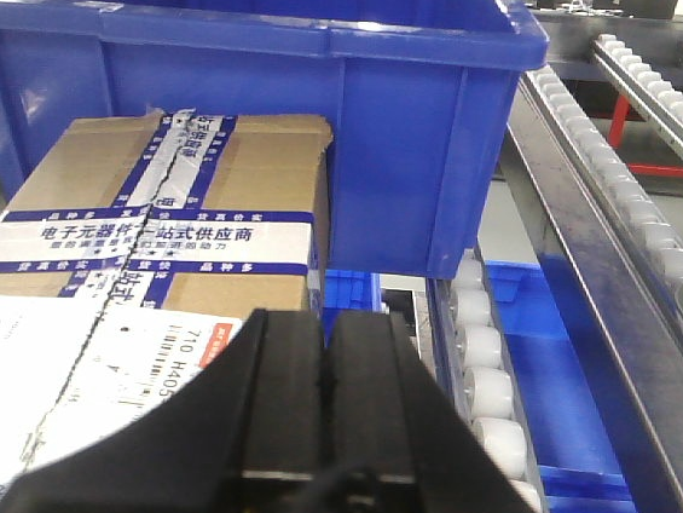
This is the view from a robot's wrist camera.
Input: More than 0.7 m between the camera and the carton at pixel column 74, row 172?
Output: No
Input: Not the pixel distance, the real one: how far is the white label at pixel column 165, row 365 from the carton at pixel column 74, row 172?
Output: 0.130 m
Input: Depth of the white label at pixel column 165, row 365 from the viewer?
Output: 0.225 m
Input: I want to know how far the point at column 177, row 269 is from the point at column 144, row 502.
Output: 0.206 m
Input: Check whether the distance from the camera to the point at column 79, row 295 is below 0.1 m.
Output: No
Input: the camera and the point at column 177, row 269 less than 0.18 m apart?
Output: No
